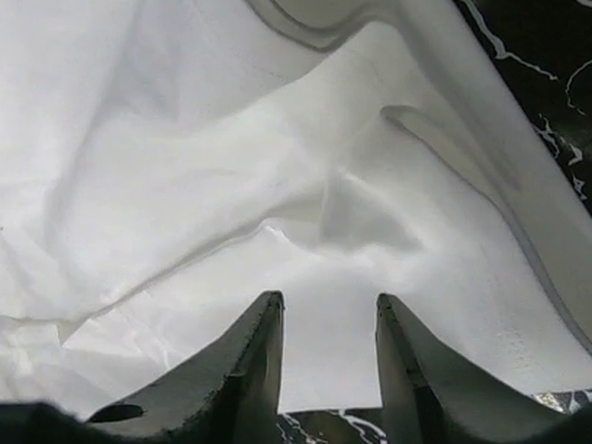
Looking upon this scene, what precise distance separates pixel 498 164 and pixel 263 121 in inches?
2.73

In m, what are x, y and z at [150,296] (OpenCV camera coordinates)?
(-0.070, 0.036, 0.280)

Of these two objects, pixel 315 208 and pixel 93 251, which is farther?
pixel 93 251

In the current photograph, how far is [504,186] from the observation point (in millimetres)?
143

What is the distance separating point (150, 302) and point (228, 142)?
0.130 m

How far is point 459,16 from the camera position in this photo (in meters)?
0.131

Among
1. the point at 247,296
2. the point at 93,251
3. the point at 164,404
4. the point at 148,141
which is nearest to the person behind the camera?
the point at 164,404

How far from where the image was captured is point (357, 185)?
6.39 inches

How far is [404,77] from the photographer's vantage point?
140 millimetres

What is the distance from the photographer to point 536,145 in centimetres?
14.1

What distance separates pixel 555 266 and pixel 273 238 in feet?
0.317

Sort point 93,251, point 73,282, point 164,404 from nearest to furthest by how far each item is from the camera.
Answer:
point 164,404 < point 93,251 < point 73,282

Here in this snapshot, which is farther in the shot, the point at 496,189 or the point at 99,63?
the point at 99,63

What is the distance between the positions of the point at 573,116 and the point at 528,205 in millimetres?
25

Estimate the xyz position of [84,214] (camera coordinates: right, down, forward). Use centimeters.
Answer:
(-9.1, -0.3, 25.1)

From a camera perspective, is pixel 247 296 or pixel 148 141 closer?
pixel 148 141

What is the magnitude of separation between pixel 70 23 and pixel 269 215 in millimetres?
93

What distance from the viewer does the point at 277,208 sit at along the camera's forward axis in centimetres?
19.6

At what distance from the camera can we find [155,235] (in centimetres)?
24.2

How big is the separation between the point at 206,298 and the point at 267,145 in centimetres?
10.1

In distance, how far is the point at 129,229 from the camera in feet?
0.808

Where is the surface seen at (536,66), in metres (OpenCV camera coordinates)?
(0.057, -0.037, 0.132)

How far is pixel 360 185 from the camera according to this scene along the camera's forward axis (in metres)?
0.162
